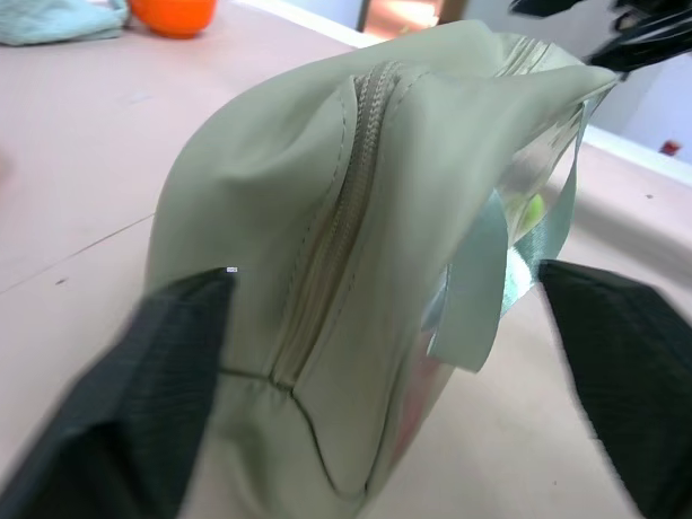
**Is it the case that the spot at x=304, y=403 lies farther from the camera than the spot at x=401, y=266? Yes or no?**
Yes.

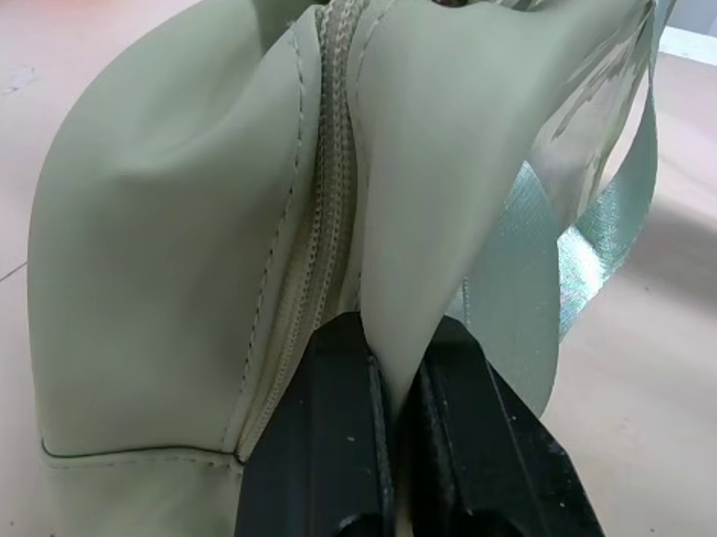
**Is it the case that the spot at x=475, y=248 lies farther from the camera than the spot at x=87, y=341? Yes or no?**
No.

